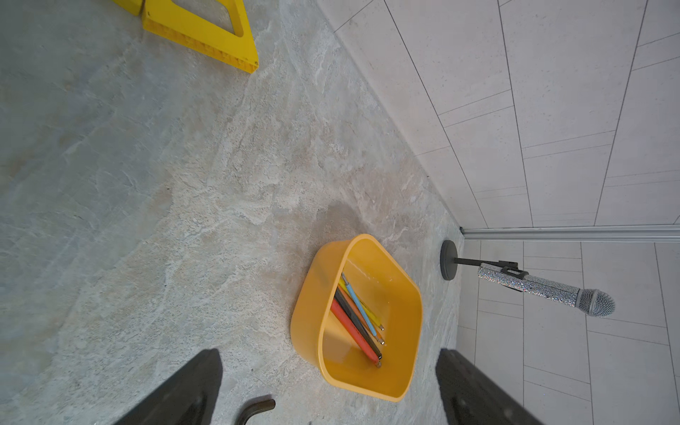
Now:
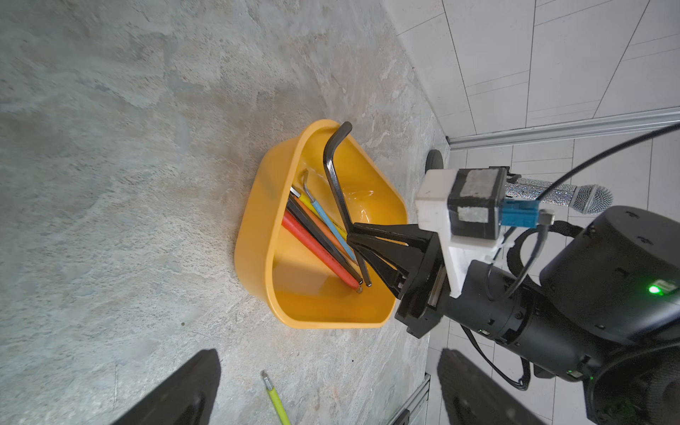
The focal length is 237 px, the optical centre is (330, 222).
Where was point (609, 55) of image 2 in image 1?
[590, 182]
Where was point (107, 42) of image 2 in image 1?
[249, 192]
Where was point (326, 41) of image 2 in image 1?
[363, 171]
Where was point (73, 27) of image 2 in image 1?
[238, 187]
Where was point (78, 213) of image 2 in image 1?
[217, 286]
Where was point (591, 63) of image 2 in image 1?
[577, 186]
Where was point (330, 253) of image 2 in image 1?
[356, 326]
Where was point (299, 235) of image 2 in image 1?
[334, 310]
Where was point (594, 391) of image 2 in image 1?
moved
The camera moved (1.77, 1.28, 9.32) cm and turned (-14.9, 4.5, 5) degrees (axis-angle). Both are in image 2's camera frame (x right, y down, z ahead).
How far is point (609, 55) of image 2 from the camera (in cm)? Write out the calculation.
Match in image 1: (590, 182)
Lens distortion: small, but non-square pixels can throw off triangulation
Depth by eye ≈ 42.9 cm
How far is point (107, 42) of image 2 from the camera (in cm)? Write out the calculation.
Match in image 1: (249, 192)
Lens distortion: small, but non-square pixels can throw off triangulation
Depth by eye ≈ 13.5 cm
